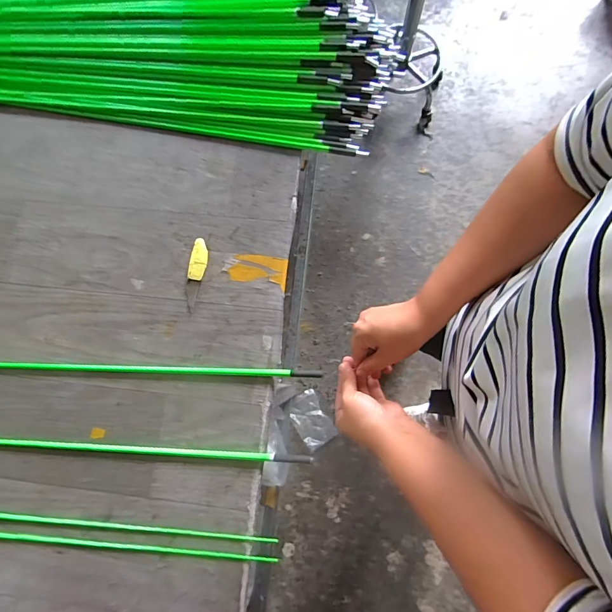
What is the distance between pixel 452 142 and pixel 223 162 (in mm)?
1059

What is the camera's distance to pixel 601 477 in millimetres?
171

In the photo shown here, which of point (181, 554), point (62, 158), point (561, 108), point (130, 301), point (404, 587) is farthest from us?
point (561, 108)

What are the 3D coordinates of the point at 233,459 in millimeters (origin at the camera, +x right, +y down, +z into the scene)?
(-89, 188, 449)

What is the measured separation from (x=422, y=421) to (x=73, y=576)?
91.0 centimetres

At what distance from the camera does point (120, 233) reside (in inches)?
20.53

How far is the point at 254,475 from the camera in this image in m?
0.447

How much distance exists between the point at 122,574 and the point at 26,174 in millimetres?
561

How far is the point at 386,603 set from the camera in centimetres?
108.8

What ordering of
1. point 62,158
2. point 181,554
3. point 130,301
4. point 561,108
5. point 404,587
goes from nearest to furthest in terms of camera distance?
point 181,554, point 130,301, point 62,158, point 404,587, point 561,108

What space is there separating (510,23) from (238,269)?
145.0 cm

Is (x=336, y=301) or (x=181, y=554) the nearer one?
(x=181, y=554)

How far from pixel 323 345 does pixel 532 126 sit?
1.047m

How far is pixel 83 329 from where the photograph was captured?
0.494 m

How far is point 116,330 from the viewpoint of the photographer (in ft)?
1.614

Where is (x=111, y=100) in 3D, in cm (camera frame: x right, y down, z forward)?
(-29.4, -31.1, 55.4)

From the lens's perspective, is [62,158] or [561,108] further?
[561,108]

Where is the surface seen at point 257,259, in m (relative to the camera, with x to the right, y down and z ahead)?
(-0.067, -0.064, 0.507)

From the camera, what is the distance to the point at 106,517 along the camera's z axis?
44.2cm

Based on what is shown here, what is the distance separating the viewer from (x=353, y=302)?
128.1cm

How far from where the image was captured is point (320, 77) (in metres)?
0.526

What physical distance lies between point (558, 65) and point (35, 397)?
68.67 inches

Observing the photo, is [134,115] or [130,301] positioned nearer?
[130,301]
